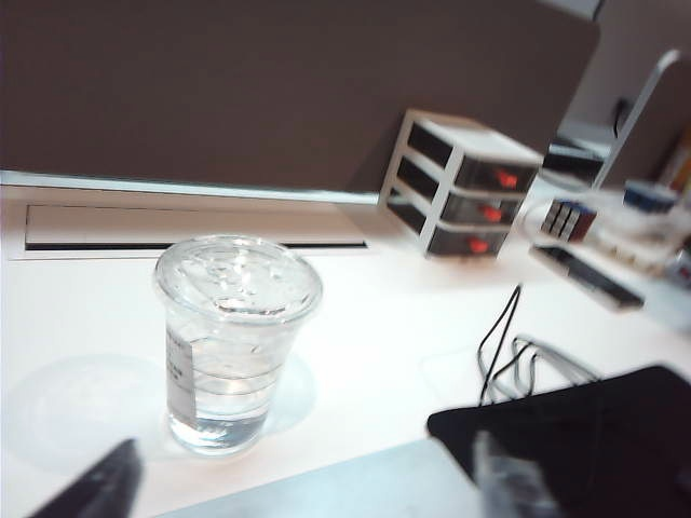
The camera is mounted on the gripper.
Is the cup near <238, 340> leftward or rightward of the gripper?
left
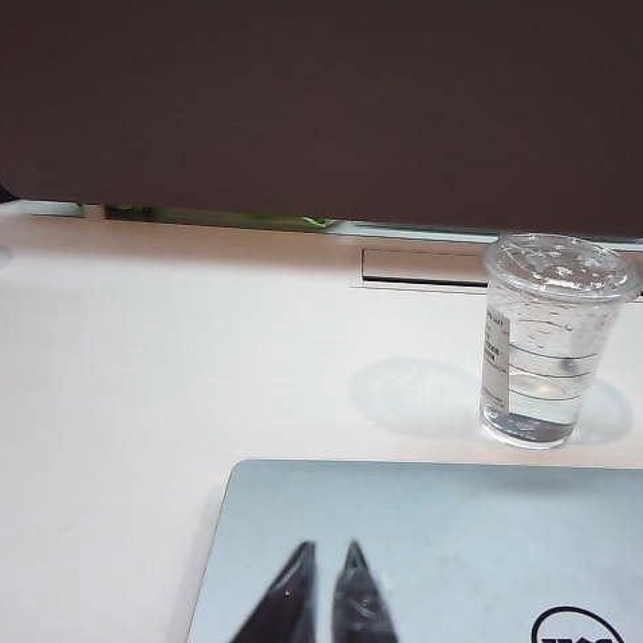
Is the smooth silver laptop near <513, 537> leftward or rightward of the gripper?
right
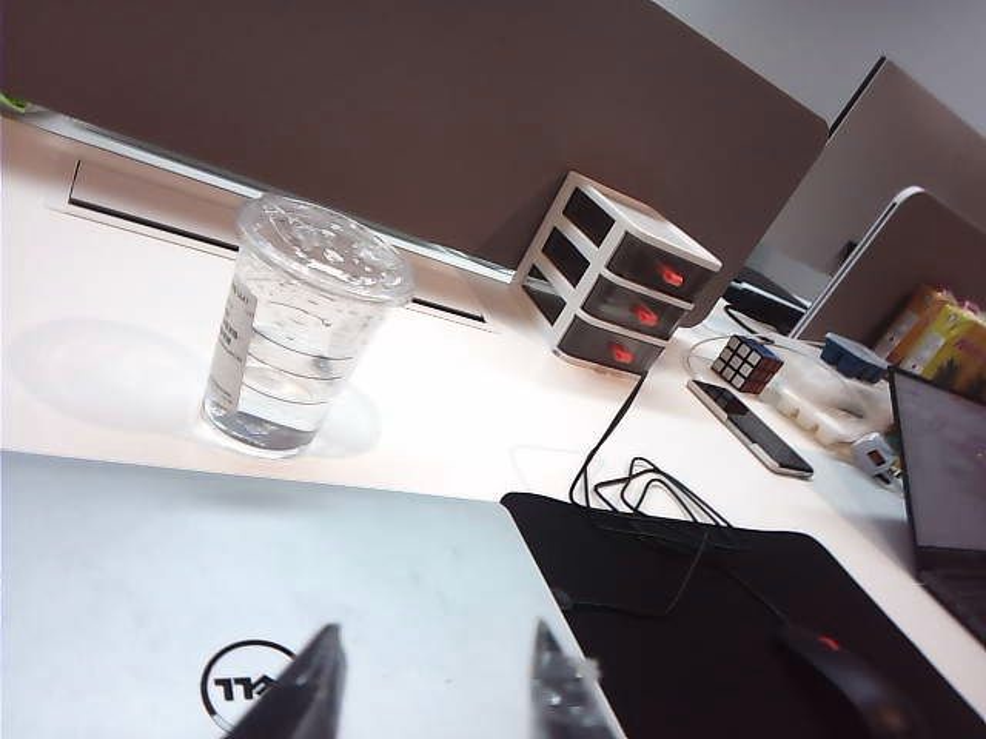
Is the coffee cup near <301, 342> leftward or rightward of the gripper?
left
